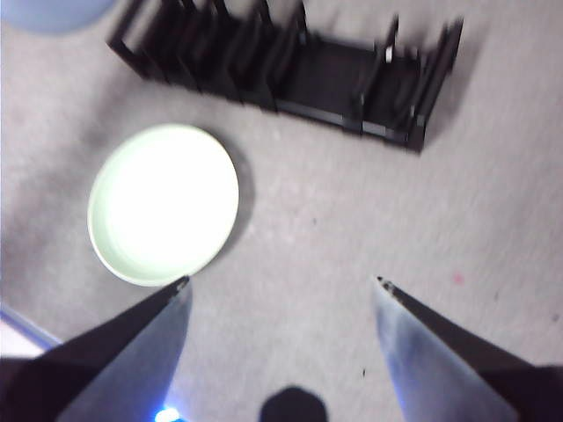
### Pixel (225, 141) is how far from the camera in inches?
20.1 inches.

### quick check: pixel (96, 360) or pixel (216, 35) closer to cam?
The closer one is pixel (96, 360).

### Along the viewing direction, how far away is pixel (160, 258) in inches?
That's 19.2 inches.

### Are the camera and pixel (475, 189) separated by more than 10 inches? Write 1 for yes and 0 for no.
1

